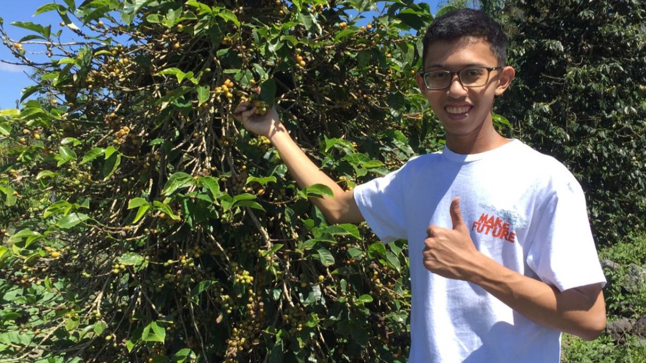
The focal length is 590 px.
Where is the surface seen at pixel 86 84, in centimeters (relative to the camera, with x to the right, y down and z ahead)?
(-77, -32, 193)

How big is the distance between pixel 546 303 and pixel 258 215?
0.96 m

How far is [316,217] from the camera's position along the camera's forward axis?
1.77 meters

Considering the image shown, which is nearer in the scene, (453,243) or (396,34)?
(453,243)

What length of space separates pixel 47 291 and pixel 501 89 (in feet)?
4.89

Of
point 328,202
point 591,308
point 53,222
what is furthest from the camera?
point 53,222

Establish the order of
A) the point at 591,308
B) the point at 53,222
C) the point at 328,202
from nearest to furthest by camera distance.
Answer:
the point at 591,308, the point at 328,202, the point at 53,222

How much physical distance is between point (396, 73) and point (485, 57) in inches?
28.4

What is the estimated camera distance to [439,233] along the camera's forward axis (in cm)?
125

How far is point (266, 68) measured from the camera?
1901 millimetres

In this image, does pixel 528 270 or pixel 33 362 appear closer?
pixel 528 270

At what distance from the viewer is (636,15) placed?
8234 mm

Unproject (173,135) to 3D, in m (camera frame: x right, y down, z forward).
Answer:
(-0.50, -0.15, 1.97)

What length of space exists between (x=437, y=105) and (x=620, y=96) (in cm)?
790

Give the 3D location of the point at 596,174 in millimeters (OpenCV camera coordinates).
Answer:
(3850, -96, 8336)

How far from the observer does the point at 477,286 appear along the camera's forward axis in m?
1.34

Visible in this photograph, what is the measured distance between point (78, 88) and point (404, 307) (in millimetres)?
1351

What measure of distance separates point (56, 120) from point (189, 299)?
0.74 m

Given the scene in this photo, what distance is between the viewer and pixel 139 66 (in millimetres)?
2008

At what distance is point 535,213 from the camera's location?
4.24 ft

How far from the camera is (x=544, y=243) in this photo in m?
1.26

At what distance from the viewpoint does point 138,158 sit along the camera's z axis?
1.92 metres

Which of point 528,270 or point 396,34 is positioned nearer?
point 528,270
